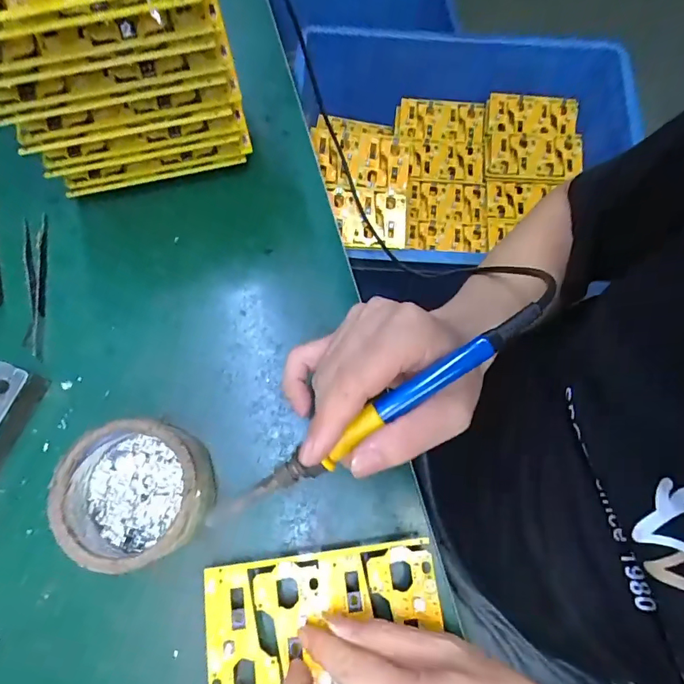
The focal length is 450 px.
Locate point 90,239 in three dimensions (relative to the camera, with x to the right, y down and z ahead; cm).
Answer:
(-19.8, -8.1, 35.8)

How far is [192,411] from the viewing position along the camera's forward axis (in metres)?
0.330

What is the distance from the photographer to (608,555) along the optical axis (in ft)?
1.031

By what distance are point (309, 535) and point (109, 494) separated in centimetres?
13.5

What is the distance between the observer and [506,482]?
1.286ft

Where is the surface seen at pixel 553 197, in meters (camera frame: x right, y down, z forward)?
(0.185, -0.127, 0.399)

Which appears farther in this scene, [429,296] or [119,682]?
[429,296]

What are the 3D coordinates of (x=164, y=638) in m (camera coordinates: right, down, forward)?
(-0.112, 0.186, 0.285)

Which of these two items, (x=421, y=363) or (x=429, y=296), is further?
(x=429, y=296)

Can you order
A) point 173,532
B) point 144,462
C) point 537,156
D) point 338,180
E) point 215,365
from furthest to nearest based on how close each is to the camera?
1. point 537,156
2. point 338,180
3. point 215,365
4. point 144,462
5. point 173,532

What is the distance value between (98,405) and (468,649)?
28.1cm

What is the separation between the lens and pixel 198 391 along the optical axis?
0.333 meters

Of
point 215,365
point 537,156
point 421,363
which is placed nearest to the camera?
point 421,363

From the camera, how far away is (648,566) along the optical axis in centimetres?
26.5

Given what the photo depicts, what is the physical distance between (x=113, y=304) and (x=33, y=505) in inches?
5.82

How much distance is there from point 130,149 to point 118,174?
3.0 centimetres

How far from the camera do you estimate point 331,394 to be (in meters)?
0.225

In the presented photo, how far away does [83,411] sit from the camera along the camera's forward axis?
32.4 cm

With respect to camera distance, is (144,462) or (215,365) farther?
(215,365)

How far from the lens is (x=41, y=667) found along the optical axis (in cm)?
28.0

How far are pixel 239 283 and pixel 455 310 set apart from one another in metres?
0.162

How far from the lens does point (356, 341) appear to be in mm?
243

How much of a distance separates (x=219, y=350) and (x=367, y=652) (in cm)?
21.2
